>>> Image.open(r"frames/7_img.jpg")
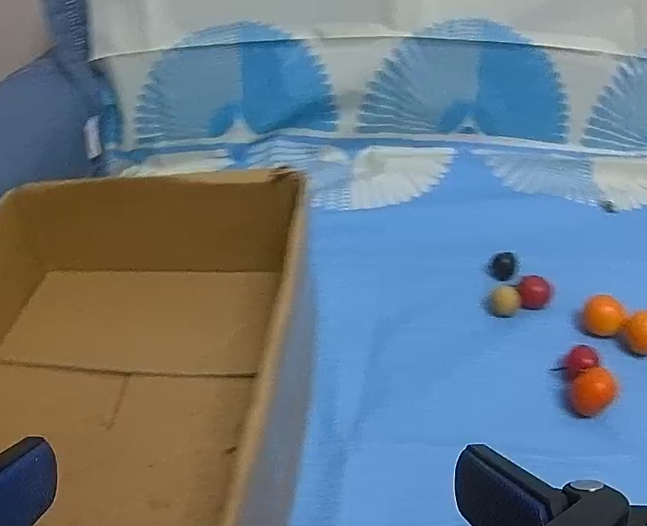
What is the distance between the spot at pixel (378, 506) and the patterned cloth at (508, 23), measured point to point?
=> about 0.582 m
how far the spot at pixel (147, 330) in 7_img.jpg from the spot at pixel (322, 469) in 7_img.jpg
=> about 0.197 m
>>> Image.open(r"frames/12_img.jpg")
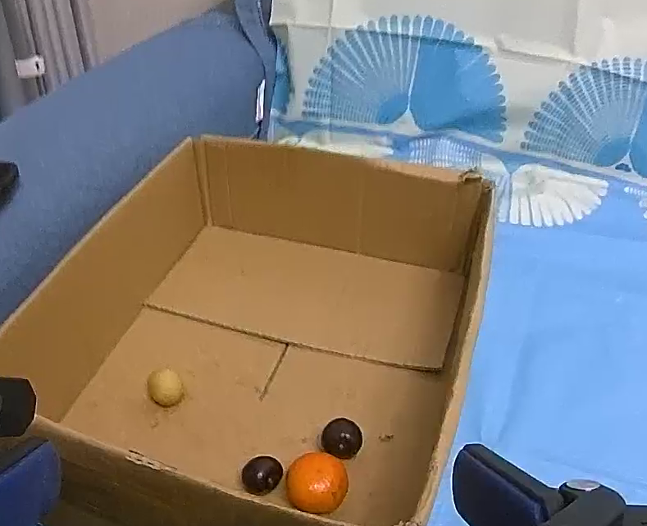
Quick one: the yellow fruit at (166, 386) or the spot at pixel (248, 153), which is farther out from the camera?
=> the spot at pixel (248, 153)
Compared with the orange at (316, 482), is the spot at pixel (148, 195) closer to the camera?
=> no
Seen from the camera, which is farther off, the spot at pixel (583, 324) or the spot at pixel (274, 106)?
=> the spot at pixel (274, 106)
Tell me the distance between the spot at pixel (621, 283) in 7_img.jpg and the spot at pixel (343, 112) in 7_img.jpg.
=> about 0.396 m
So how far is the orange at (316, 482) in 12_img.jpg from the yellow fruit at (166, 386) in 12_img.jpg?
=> about 0.140 m
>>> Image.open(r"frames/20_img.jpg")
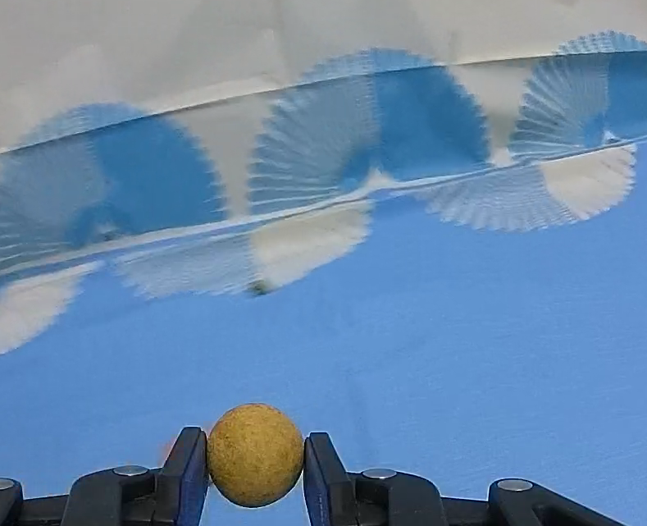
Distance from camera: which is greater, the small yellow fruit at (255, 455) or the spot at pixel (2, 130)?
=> the spot at pixel (2, 130)
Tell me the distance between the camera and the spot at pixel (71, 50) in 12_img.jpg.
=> about 1.066 m
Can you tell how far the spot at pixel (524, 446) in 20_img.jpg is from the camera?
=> about 0.339 m
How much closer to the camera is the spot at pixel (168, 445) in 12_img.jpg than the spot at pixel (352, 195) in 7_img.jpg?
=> 0.293 m
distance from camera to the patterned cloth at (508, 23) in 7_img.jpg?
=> about 0.694 m
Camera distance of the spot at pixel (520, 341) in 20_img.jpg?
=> about 0.419 m
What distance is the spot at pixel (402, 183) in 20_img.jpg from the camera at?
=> about 0.651 m
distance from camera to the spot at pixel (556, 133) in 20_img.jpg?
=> about 0.666 m
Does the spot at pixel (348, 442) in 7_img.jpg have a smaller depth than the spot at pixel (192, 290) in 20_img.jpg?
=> yes
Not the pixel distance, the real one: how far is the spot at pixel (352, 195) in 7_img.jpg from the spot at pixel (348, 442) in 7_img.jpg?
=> about 0.337 m
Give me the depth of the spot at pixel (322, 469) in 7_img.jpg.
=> about 0.414 m
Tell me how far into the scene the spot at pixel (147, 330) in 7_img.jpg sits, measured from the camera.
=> about 0.507 m
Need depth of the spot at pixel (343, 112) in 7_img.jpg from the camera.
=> about 0.760 m
